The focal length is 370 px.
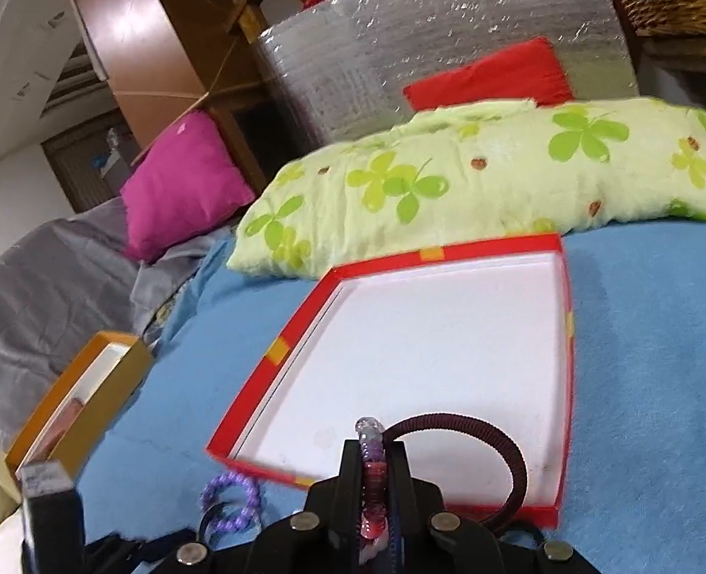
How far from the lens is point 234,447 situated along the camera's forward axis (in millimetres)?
284

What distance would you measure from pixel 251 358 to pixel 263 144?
83.7 centimetres

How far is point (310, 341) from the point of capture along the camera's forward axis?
0.379 m

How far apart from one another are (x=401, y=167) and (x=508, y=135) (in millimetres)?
144

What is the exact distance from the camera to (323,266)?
1.660ft

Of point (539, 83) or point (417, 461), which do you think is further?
point (539, 83)

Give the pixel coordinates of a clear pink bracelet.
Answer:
(372, 470)

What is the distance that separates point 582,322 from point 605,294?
0.043 metres

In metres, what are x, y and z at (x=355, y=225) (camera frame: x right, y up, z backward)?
(0.003, 0.081, -0.478)

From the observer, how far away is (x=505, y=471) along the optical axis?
0.170 m

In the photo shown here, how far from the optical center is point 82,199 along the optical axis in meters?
3.583

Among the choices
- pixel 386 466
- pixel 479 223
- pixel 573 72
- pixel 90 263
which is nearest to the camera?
pixel 386 466

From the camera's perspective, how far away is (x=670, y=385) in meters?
0.161

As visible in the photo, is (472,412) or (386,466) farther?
(472,412)

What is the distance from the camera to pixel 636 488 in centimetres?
12.4

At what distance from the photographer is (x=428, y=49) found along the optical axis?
81.7 cm

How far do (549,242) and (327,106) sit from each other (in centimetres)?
91.5

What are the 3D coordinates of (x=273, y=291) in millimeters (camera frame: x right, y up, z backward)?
(-125, -5, -573)
